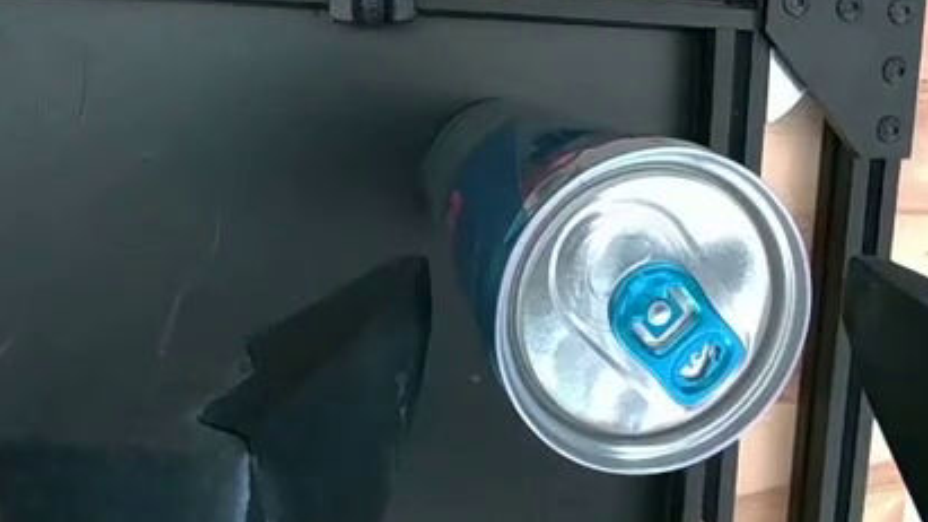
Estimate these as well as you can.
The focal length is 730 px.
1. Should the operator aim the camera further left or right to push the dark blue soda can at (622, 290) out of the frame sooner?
Left
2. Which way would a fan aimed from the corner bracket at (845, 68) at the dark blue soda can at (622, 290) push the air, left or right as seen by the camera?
Left
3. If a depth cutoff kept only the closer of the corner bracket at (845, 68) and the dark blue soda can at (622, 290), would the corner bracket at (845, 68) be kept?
No
